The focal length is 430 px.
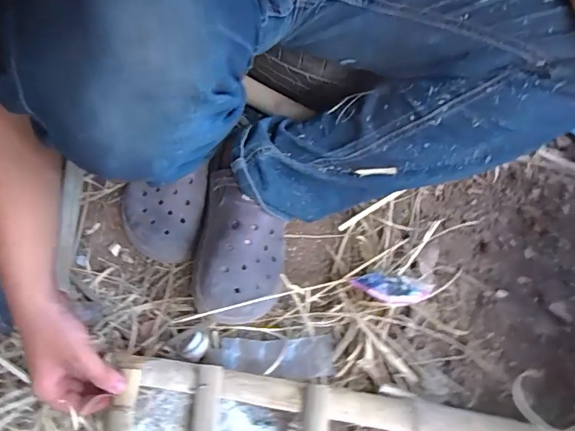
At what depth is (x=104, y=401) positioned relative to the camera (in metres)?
0.407

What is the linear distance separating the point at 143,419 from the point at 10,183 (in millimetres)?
258

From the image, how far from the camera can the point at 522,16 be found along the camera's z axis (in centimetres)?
39.6

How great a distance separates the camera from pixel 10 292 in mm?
359

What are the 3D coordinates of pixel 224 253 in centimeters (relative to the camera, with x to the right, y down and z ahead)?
(-7.2, 4.3, 48.2)

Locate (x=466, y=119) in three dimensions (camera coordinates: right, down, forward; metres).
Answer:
(0.173, -0.095, 0.442)

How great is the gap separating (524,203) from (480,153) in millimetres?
179

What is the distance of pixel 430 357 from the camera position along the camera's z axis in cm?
52.0

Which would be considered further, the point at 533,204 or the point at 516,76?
the point at 533,204

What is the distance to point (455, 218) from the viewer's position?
61.2 centimetres

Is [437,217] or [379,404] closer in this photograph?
[379,404]

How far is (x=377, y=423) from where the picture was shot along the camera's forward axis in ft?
1.438

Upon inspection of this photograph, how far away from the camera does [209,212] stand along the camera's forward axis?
55.4cm

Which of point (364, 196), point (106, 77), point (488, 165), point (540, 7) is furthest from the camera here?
point (364, 196)

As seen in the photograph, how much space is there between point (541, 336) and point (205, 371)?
0.393 metres

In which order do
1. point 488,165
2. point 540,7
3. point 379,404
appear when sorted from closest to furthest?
point 540,7 → point 379,404 → point 488,165

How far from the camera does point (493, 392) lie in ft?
1.669

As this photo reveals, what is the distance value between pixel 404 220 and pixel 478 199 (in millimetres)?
109

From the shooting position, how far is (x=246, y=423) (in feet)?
1.387

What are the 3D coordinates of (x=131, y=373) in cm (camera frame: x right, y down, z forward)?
(-15.3, 15.5, 40.9)

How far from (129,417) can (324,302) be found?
263 millimetres

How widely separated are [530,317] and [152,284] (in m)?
0.468
